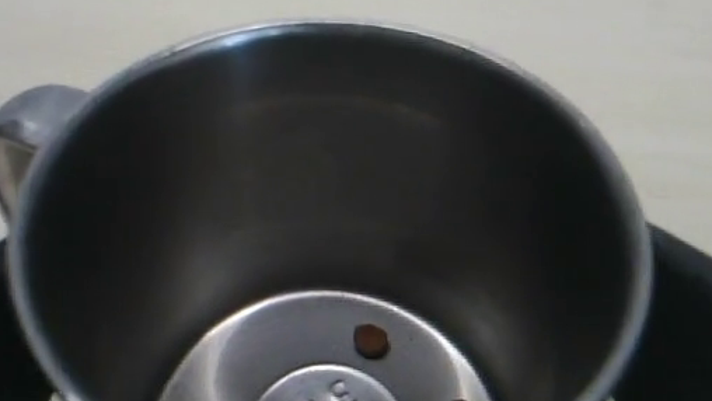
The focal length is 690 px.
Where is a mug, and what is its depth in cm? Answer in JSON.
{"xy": [310, 244], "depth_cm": 13.4}
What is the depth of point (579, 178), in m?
0.10
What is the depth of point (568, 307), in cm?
10.0
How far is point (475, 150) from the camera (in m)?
0.12
